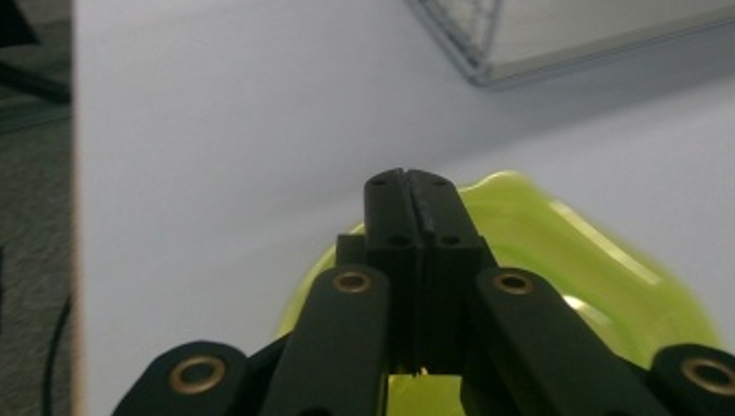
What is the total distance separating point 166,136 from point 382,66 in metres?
0.12

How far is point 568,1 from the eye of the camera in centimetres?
27.7

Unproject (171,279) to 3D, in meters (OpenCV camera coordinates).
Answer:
(-0.077, 0.028, 0.185)

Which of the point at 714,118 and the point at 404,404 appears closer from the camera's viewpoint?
the point at 404,404

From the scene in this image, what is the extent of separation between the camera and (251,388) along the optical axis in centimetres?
6.3

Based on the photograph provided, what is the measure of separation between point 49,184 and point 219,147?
3.668ft

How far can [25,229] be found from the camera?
1.04 m

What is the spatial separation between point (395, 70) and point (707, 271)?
0.574ft

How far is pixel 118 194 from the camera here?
0.691ft

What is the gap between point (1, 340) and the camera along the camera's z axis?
89.5cm

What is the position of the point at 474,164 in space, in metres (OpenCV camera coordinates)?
(0.050, -0.020, 0.221)

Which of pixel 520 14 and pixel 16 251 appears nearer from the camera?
pixel 520 14

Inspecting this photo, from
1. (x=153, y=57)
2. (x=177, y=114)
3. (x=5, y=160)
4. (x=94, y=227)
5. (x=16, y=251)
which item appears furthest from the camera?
(x=5, y=160)

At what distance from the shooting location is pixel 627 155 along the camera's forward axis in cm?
22.6

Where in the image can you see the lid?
[568, 255]

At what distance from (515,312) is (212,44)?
25.7cm

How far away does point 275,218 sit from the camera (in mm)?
202

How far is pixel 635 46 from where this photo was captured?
0.27m
